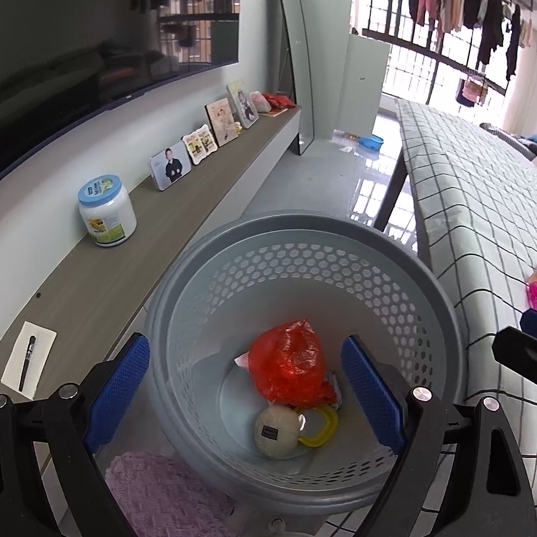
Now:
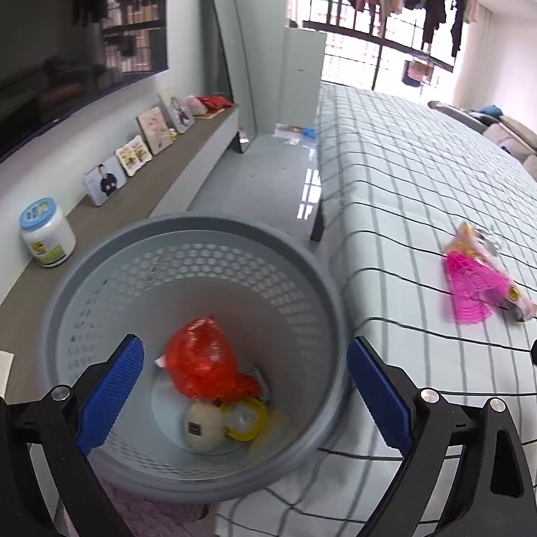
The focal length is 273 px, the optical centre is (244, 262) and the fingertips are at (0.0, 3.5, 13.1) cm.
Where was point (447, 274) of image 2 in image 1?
[530, 302]
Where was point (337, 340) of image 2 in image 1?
[457, 354]
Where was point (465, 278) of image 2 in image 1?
out of view
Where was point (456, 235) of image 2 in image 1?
[536, 267]
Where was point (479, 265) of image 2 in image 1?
out of view
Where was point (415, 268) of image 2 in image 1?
[510, 293]
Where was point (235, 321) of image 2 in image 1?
[325, 326]
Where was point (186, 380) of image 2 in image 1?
[270, 383]
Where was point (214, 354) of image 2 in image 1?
[311, 358]
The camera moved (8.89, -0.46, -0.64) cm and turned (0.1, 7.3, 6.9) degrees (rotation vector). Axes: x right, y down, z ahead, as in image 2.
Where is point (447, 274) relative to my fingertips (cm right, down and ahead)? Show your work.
Match in image 1: (530, 302)
Lens distortion: too large to triangulate
Depth ≈ 20.5 cm
Right of the camera ≈ 19.2 cm
Down from the camera ≈ 1.2 cm
Offset = (right, down, depth) − fingertips = (19.2, 1.2, 20.5) − (0.0, 3.5, 13.1) = (19.2, -2.3, 7.4) cm
Is that point where the fingertips would close? no
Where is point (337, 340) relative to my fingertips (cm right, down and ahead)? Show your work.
Match in image 1: (457, 354)
Lens distortion: too large to triangulate
Depth ≈ 19.1 cm
Right of the camera ≈ 7.0 cm
Down from the camera ≈ 5.9 cm
Offset = (right, down, depth) − fingertips = (7.0, 5.9, 19.1) − (0.0, 3.5, 13.1) = (7.0, 2.4, 6.0) cm
Is that point where the fingertips would close? no
